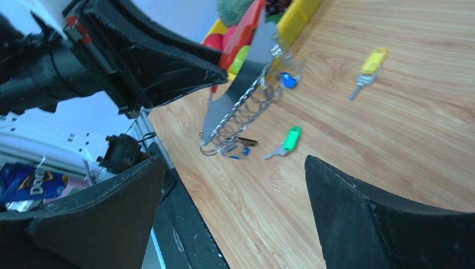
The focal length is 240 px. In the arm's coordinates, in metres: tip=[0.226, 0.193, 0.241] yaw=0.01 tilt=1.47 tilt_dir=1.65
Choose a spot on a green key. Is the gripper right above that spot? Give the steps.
Green key: pixel (292, 137)
Going straight down, the gripper lands at: (341, 225)
Error right in the picture ≈ -0.044 m
Error up in the picture ≈ 0.143 m
Picture right, in the arm's axes = (cos(yaw), sin(yaw)) = (cos(0.01), sin(0.01)) = (1.000, 0.010)
Picture up, in the arm's axes = (-sin(yaw), cos(yaw)) = (-0.010, 1.000)
Move = error right × picture right + error up × picture up = -0.044 × (1.000, 0.010) + 0.143 × (-0.010, 1.000) = (-0.045, 0.143) m
Goal = tip + move = (0.226, 0.193) + (-0.045, 0.143) = (0.181, 0.336) m
Length of the move = √((-0.045)² + 0.143²) = 0.150 m
Lined up (within 0.02 m)? 0.150 ≥ 0.02, so no
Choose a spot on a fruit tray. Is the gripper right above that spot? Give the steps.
Fruit tray: pixel (301, 10)
Going straight down, the gripper lands at: (341, 225)
Error right in the picture ≈ 0.029 m, ignoring height (the point only appears left of the landing spot because of the viewpoint)
Error up in the picture ≈ 0.387 m
Picture right, in the arm's axes = (cos(yaw), sin(yaw)) = (cos(0.01), sin(0.01)) = (1.000, 0.010)
Picture up, in the arm's axes = (-sin(yaw), cos(yaw)) = (-0.010, 1.000)
Move = error right × picture right + error up × picture up = 0.029 × (1.000, 0.010) + 0.387 × (-0.010, 1.000) = (0.025, 0.387) m
Goal = tip + move = (0.226, 0.193) + (0.025, 0.387) = (0.251, 0.580) m
Length of the move = √(0.025² + 0.387²) = 0.388 m
Lined up (within 0.02 m)? 0.388 ≥ 0.02, so no
